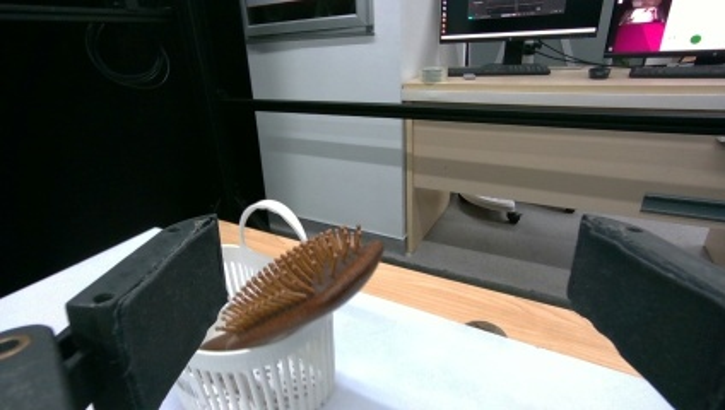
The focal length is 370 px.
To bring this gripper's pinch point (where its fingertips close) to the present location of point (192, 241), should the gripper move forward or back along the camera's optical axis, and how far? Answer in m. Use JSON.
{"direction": "back", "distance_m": 0.033}

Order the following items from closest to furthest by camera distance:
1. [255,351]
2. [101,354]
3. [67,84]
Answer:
[101,354] < [255,351] < [67,84]

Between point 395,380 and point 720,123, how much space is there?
887mm

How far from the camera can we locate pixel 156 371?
2.65 inches

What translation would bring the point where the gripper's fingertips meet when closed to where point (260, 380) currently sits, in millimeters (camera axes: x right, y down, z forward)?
(-78, 114, 141)

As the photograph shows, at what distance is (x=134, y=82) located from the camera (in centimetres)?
133.2

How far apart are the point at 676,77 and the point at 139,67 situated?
1796 millimetres

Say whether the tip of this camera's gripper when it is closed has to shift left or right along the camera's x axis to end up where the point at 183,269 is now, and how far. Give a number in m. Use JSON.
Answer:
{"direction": "left", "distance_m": 0.045}

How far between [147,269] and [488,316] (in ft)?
1.38

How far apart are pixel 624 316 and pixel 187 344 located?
0.09 meters

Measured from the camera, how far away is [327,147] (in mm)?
1625

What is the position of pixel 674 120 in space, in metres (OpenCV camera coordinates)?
(0.675, -0.182, 0.794)

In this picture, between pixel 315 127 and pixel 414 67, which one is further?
pixel 315 127

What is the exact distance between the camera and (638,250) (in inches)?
2.84

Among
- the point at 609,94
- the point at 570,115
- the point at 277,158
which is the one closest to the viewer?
the point at 570,115

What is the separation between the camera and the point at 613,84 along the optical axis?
1.10 metres

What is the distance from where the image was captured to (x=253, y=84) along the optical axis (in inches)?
65.36

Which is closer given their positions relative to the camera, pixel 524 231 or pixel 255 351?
pixel 255 351

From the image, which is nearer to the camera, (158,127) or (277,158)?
(158,127)

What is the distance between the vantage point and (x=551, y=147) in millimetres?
1233

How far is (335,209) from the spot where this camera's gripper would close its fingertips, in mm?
1625

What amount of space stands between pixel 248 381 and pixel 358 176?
4.532ft

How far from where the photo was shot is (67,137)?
1.22 metres

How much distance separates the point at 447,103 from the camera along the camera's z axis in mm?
1269

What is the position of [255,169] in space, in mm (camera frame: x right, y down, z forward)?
(-449, -148, 1577)

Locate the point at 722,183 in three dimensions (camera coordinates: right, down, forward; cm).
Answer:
(102.8, -6.0, 105.3)

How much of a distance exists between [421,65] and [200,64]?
2.800 ft
